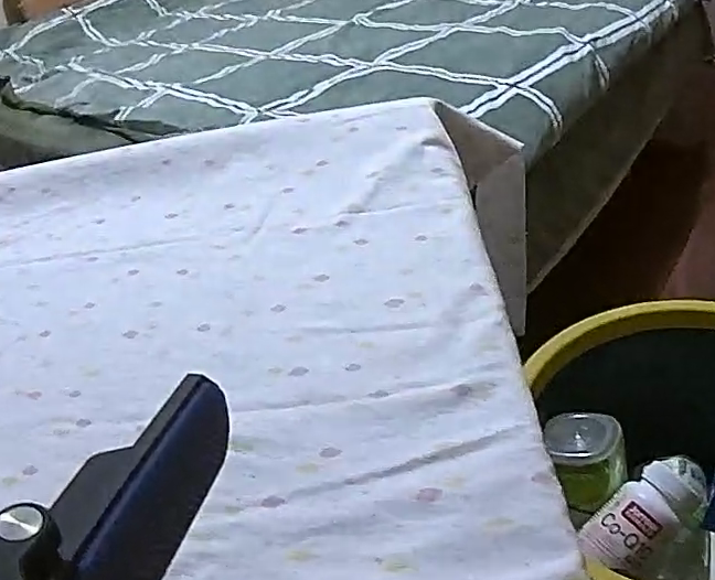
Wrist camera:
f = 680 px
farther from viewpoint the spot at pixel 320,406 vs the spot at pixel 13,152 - The spot at pixel 13,152.
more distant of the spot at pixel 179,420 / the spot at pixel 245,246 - The spot at pixel 245,246.
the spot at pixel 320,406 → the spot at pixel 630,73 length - 137.2 centimetres.
